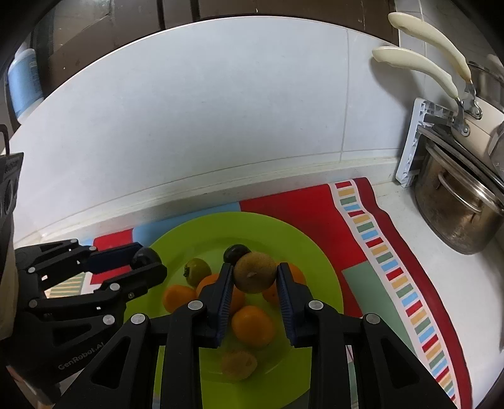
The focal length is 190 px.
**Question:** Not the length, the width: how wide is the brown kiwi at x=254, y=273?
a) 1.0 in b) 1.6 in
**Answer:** a

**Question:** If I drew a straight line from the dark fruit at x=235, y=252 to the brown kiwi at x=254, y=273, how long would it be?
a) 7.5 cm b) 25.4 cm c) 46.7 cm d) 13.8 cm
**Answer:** a

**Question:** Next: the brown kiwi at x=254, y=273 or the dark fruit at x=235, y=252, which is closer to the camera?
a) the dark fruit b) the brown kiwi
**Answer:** b

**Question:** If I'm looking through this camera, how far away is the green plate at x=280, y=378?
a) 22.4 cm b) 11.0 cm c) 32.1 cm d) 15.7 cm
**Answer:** b

